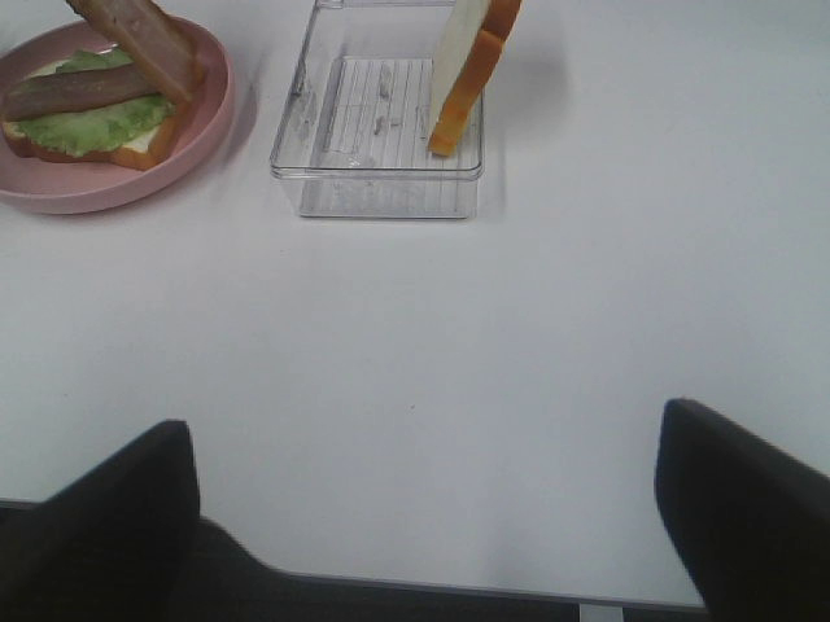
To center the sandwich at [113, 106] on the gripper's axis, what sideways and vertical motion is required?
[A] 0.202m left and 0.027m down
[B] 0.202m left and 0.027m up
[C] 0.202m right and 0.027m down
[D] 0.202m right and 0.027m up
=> B
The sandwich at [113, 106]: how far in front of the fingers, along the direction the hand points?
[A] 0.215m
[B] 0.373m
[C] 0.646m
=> B
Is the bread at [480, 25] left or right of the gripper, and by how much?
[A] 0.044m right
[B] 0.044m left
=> A
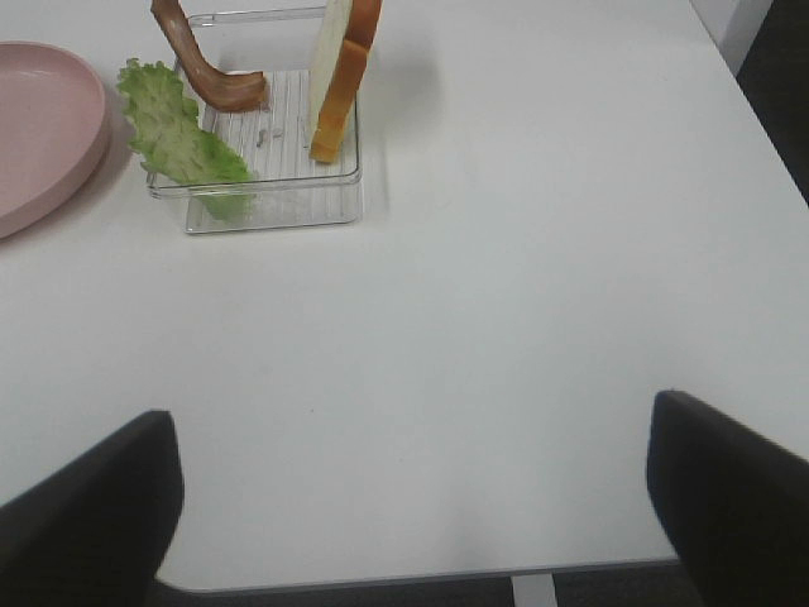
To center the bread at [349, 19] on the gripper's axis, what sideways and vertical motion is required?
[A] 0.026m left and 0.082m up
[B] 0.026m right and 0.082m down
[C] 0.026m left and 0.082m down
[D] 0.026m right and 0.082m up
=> A
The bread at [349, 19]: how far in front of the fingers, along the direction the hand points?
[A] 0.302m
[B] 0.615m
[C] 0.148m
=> A
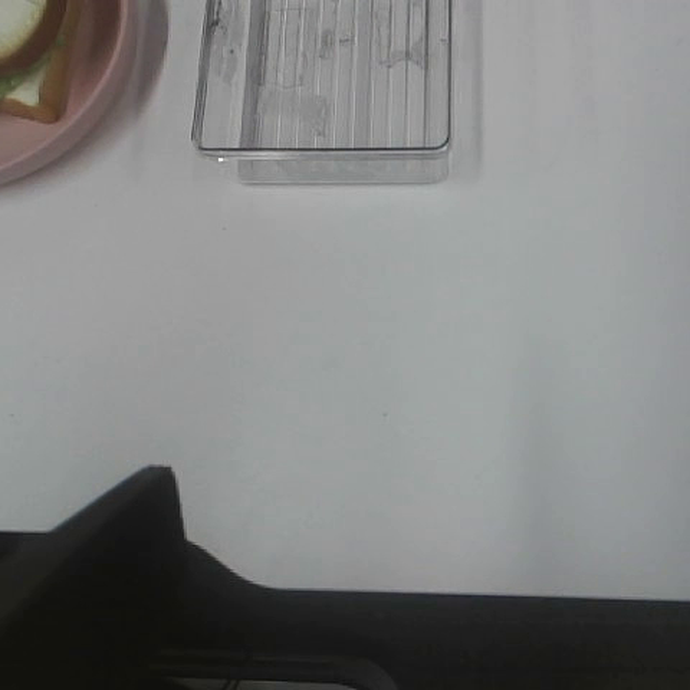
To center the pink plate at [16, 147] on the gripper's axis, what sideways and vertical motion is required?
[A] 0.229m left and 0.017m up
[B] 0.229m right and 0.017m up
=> A
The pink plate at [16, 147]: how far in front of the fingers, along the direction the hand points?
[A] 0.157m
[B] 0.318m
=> B
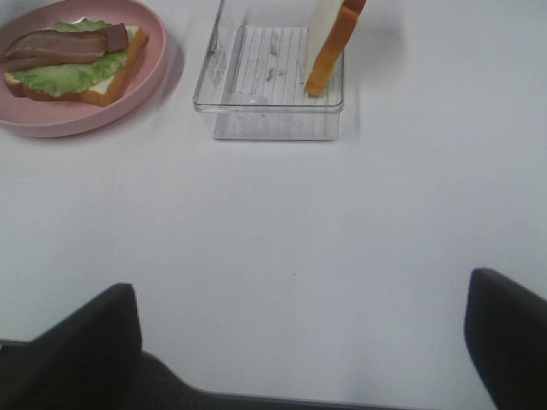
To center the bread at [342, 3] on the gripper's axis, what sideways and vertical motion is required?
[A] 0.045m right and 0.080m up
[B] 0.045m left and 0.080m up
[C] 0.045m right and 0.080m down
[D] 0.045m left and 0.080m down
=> A
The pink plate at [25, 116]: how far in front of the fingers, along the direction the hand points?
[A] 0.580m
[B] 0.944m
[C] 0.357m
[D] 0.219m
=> C
